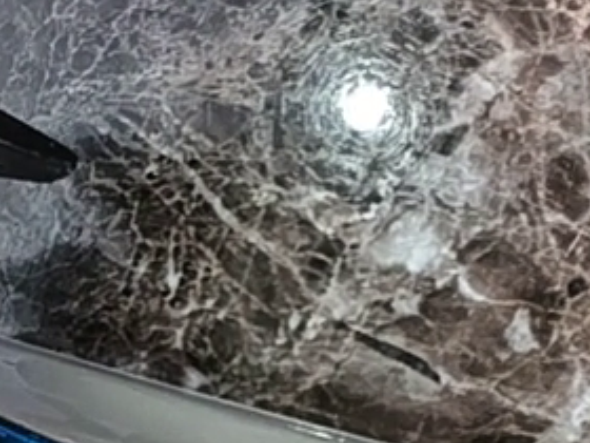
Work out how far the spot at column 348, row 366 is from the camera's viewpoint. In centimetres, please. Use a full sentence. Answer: Seen from the camera, the spot at column 348, row 366 lies at a depth of 12.5cm.
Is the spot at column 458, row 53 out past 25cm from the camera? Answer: No
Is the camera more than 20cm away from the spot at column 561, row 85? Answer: No
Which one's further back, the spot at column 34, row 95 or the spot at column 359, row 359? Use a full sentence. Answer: For the spot at column 34, row 95 versus the spot at column 359, row 359, the deeper object is the spot at column 34, row 95.
